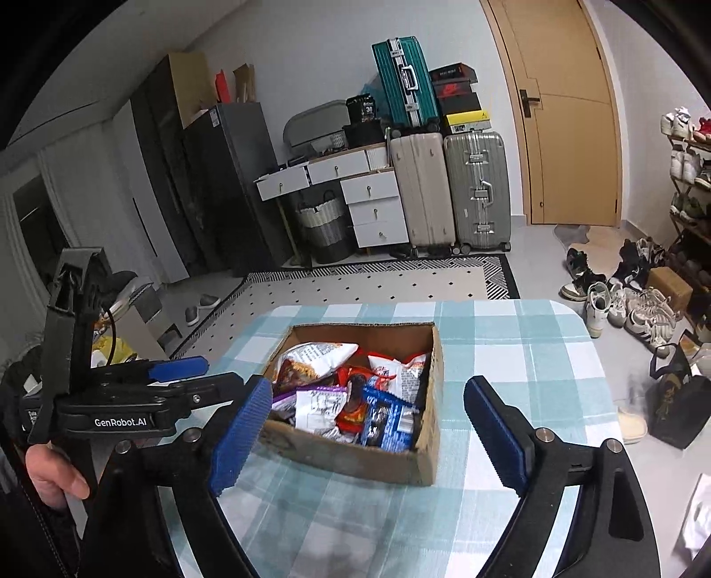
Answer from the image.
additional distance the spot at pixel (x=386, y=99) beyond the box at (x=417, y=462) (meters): 1.04
